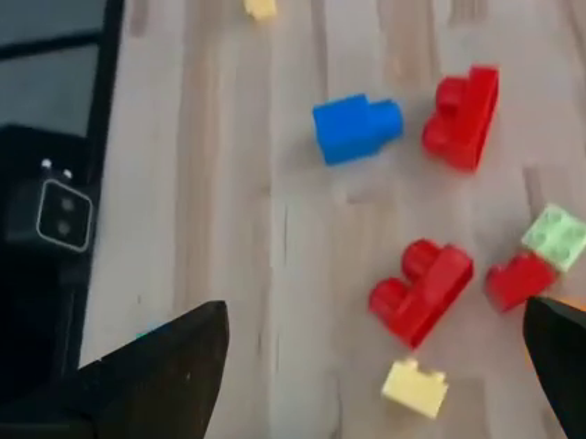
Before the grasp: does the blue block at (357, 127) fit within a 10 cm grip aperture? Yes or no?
Yes.
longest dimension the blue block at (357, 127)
Approximately 6.0 cm.
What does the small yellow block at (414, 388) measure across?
Approximately 2.2 cm.
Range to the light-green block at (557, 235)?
Approximately 27.0 cm.
